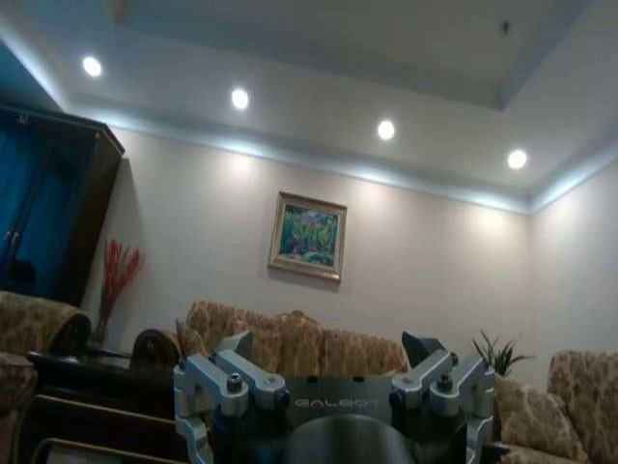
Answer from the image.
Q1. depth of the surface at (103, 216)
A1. Roughly 131.7 in.

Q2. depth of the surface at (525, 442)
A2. Roughly 68.4 in.

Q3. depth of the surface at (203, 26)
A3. Roughly 109.3 in.

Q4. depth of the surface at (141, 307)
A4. Roughly 125.1 in.

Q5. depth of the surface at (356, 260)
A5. Roughly 136.8 in.

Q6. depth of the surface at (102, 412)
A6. Roughly 42.5 in.

